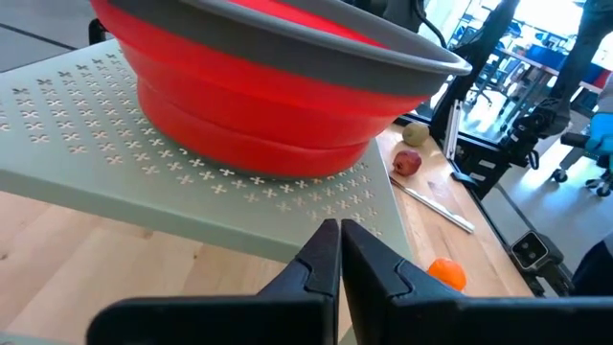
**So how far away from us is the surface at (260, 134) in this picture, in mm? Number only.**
131

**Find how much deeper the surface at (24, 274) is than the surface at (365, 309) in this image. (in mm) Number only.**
159

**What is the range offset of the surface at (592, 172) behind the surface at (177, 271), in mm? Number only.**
3317

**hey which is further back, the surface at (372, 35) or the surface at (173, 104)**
surface at (372, 35)

